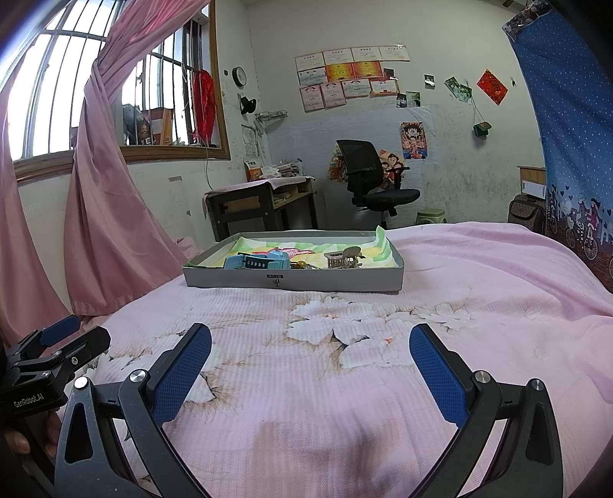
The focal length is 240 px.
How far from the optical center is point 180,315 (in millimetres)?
266

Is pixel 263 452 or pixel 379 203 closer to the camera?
pixel 263 452

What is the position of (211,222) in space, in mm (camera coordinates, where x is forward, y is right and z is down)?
(1254, -549, -203)

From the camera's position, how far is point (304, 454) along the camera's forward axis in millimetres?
98

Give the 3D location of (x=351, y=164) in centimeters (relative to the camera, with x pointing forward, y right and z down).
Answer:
(175.1, 34.5, -74.8)

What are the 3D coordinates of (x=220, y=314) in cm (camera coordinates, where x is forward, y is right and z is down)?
(27.1, -10.8, 6.9)

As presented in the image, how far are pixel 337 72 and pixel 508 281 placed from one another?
236.2cm

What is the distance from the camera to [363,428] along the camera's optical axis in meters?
0.115

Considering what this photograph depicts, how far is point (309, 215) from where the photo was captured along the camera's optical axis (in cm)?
228.0

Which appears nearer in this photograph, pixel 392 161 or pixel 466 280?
pixel 466 280

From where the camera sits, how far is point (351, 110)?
1.884 m

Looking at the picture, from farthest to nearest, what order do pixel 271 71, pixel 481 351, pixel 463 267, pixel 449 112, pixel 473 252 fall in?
pixel 271 71 > pixel 449 112 > pixel 473 252 > pixel 463 267 > pixel 481 351

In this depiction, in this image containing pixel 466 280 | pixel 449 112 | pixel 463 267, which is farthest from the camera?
pixel 449 112

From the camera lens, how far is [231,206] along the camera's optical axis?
3.994 feet

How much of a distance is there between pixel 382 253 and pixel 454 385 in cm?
40.3

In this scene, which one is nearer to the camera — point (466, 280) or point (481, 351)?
point (481, 351)

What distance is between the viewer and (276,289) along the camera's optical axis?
320 millimetres

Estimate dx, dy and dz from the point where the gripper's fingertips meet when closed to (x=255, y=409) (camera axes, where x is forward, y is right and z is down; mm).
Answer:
(6, -38, 68)

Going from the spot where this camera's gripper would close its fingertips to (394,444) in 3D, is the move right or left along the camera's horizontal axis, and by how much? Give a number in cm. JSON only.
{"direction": "right", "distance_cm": 4.9}

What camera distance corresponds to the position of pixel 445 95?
5.219 feet

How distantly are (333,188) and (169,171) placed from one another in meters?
1.572

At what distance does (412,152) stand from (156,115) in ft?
6.749

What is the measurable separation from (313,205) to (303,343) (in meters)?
2.057

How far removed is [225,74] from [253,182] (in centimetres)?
114.2

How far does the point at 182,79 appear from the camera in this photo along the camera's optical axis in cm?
100.2

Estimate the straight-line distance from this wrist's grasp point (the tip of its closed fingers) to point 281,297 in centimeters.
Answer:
17.8

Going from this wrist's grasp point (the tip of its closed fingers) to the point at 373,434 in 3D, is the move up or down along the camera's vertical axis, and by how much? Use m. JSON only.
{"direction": "down", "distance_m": 0.069}
